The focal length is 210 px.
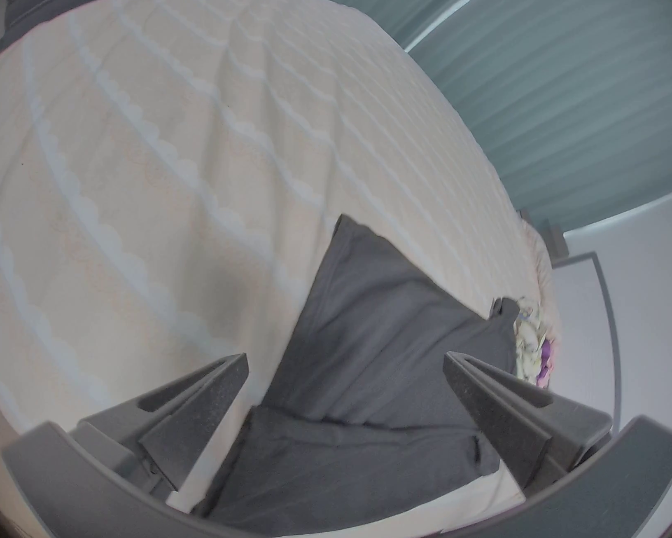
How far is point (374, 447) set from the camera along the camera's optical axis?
172 mm

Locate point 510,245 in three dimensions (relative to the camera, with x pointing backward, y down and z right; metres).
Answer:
(-0.689, -0.081, 0.689)

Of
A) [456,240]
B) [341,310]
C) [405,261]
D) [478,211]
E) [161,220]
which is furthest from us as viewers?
[478,211]

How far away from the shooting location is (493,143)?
1.050 m

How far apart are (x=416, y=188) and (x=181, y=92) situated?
1.145ft

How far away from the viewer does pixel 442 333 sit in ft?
0.897

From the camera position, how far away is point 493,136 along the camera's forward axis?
101.9 cm

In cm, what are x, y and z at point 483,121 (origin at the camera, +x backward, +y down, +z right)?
(-98.1, -91.6, 92.5)

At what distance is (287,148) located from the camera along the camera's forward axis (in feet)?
0.655

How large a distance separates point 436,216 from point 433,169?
0.427 ft

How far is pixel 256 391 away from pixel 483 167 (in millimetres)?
1057

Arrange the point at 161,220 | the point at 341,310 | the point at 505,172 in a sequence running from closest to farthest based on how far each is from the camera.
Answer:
1. the point at 161,220
2. the point at 341,310
3. the point at 505,172

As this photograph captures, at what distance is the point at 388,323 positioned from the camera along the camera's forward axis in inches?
8.70

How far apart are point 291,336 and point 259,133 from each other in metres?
0.189

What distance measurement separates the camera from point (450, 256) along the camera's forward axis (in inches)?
13.58

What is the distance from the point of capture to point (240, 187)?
0.164m

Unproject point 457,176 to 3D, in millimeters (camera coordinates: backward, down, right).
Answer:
(-479, -237, 318)

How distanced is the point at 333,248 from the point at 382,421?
17.9cm

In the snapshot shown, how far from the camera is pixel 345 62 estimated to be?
0.320 m

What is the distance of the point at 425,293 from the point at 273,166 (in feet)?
0.767

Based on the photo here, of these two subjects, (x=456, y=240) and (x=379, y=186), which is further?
(x=456, y=240)

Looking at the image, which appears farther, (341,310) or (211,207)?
(341,310)

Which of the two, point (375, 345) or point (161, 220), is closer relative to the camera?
point (161, 220)
